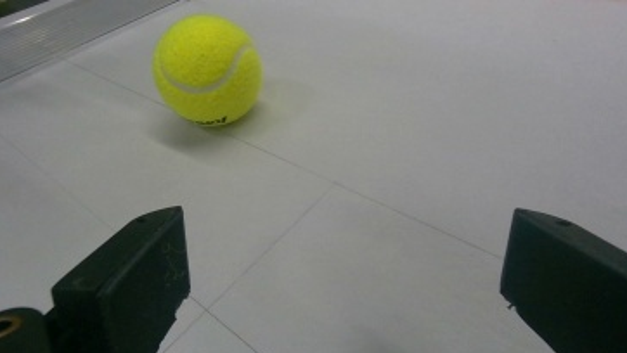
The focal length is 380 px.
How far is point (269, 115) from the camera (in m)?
0.257
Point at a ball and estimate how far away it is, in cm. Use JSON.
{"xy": [206, 71], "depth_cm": 21.0}
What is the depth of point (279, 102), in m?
0.266
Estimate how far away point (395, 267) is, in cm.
16.7
